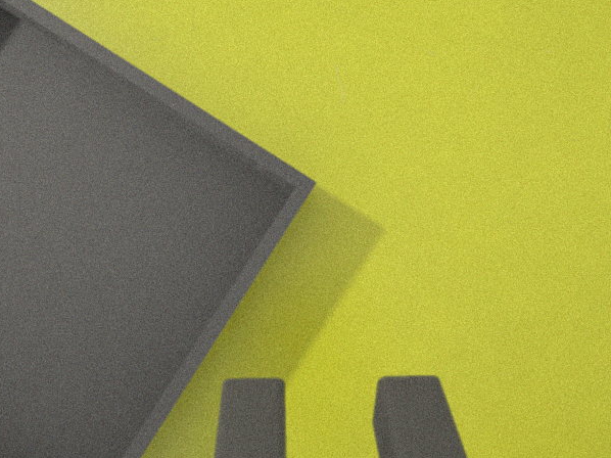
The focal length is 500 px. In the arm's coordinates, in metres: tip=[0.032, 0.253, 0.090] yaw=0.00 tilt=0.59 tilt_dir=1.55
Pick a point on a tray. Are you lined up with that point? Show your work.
Tray: at (90, 242)
Spot straight below the gripper: (306, 336)
Gap right in the image: about -0.081 m
Gap up in the image: about 0.036 m
Image right, in the arm's axes = (cos(yaw), sin(yaw)) = (cos(0.00), sin(0.00)) = (1.000, 0.000)
Image up, in the arm's axes = (-sin(yaw), cos(yaw)) = (0.000, 1.000)
Move = gap right * image right + gap up * image up = -0.081 * (1.000, 0.000) + 0.036 * (0.000, 1.000) = (-0.081, 0.036) m
Target = tip + move = (0.032, 0.253) + (-0.081, 0.036) = (-0.049, 0.289) m
Length of the move = sqrt((-0.081)^2 + 0.036^2) = 0.089 m
Lined up (within 0.02 m)? 0.089 >= 0.02, so no
